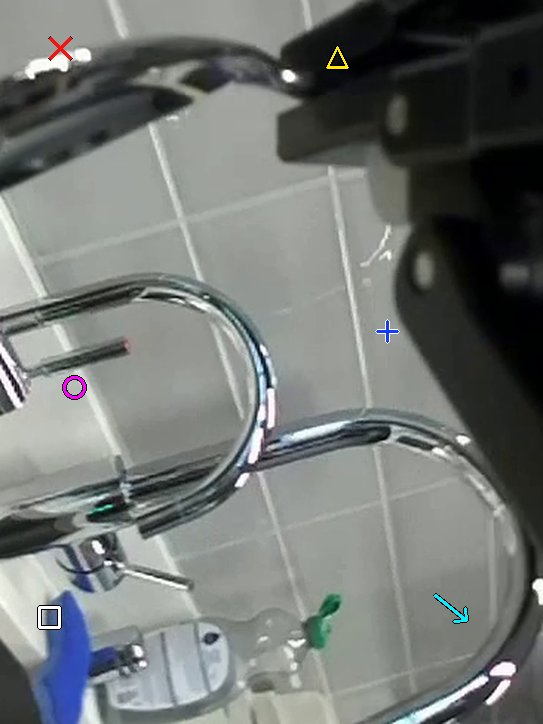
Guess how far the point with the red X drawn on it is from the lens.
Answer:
0.584 meters
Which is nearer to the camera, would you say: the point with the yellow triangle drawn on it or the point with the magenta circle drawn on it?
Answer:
the point with the yellow triangle drawn on it
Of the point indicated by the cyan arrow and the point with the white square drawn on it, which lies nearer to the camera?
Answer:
the point with the white square drawn on it
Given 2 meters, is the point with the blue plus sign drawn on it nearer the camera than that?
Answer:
yep
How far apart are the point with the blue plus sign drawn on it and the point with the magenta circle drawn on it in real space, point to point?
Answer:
0.239 meters
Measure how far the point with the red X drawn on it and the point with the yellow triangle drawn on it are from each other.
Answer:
0.475 meters
